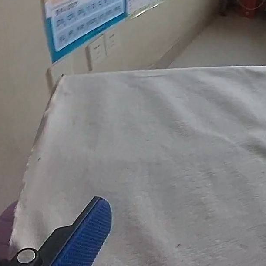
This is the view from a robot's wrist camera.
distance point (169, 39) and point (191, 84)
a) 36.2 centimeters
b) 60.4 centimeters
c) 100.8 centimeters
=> c)
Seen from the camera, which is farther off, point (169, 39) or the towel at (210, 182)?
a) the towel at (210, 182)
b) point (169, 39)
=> b)
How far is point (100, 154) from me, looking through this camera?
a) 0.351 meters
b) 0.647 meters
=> a)
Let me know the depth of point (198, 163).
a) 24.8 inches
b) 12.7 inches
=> b)
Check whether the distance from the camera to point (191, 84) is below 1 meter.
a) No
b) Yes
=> b)
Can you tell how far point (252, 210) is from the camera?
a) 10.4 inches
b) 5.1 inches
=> a)
